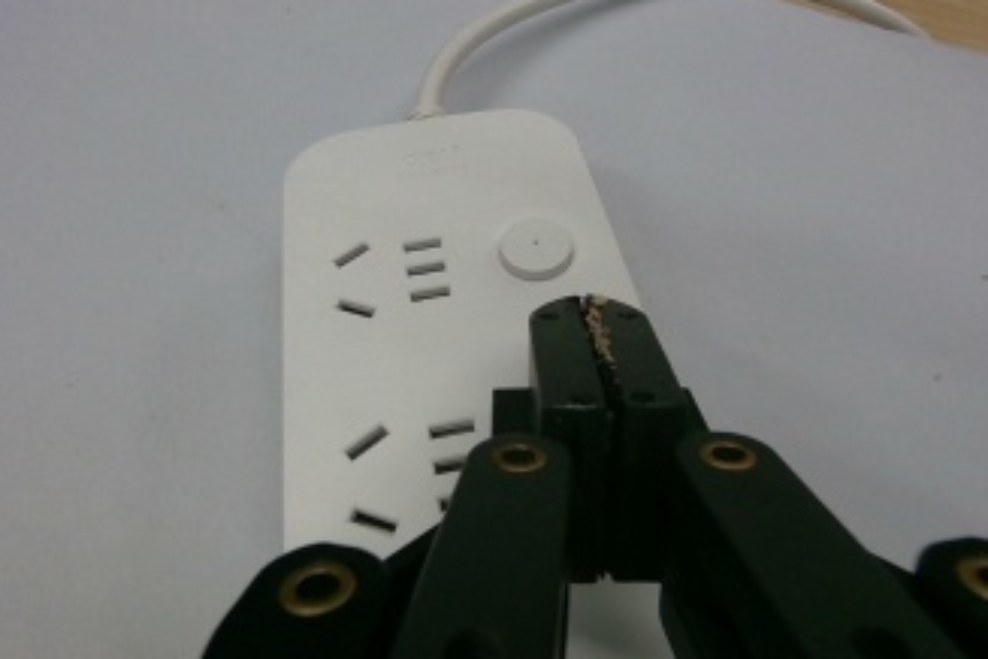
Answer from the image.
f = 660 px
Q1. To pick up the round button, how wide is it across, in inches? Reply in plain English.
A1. About 0.6 inches.

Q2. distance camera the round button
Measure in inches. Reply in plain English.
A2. The camera is 5.2 inches from the round button.

